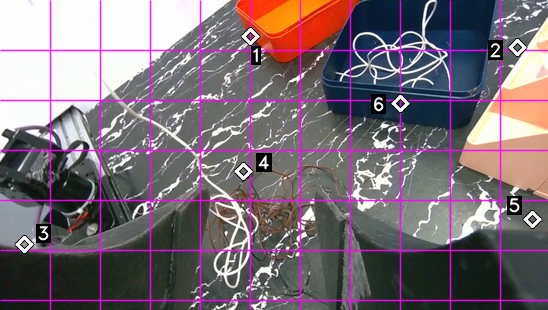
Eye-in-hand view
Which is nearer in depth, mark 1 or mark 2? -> mark 2
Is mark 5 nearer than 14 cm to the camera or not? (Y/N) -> N.
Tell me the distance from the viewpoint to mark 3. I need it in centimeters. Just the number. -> 47.1
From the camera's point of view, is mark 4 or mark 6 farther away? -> mark 4
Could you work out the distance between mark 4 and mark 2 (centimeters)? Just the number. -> 40.4
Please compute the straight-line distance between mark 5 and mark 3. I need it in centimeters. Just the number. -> 70.5
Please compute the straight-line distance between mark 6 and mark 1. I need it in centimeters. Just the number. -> 38.1
